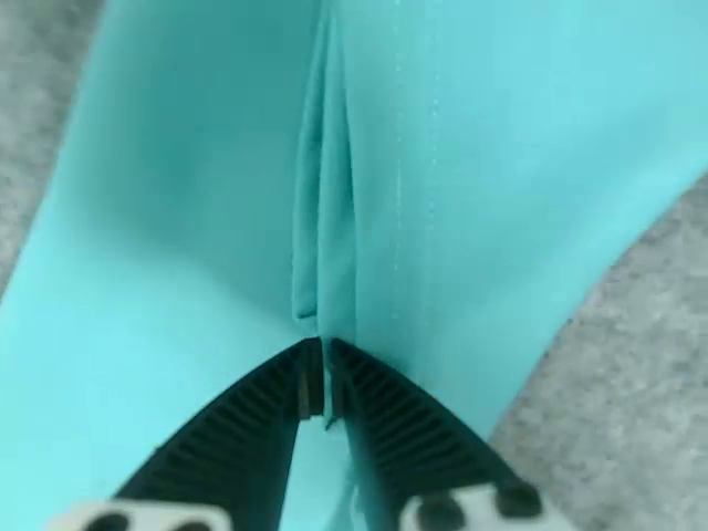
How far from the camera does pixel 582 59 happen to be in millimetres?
104

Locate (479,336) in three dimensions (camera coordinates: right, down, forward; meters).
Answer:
(0.033, 0.018, 0.130)

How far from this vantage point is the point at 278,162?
118mm

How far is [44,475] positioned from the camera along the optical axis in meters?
0.158

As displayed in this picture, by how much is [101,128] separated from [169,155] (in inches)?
0.65

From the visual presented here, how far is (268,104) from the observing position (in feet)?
0.375

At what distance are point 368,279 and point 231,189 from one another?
0.040 m

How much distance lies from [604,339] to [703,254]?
0.033m

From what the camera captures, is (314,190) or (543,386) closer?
(314,190)

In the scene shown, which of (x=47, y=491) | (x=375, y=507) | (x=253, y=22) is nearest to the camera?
(x=375, y=507)

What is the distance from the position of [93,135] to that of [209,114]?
28 millimetres

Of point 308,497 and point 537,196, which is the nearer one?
point 537,196

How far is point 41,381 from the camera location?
0.472 feet

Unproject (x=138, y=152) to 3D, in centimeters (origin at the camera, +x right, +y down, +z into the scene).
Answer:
(-5.1, -2.7, 11.9)

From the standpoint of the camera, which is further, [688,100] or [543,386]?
[543,386]

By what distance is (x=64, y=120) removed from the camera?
11.7 centimetres

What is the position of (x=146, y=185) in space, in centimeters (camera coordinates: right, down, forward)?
(-5.0, -2.0, 12.2)

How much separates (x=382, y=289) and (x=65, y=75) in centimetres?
8.8

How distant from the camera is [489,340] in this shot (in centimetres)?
13.1

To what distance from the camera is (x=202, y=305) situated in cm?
12.7

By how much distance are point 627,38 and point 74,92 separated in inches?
4.77

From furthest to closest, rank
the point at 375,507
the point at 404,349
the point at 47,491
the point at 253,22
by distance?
1. the point at 47,491
2. the point at 404,349
3. the point at 253,22
4. the point at 375,507

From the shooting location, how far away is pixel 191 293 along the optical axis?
12.6 centimetres
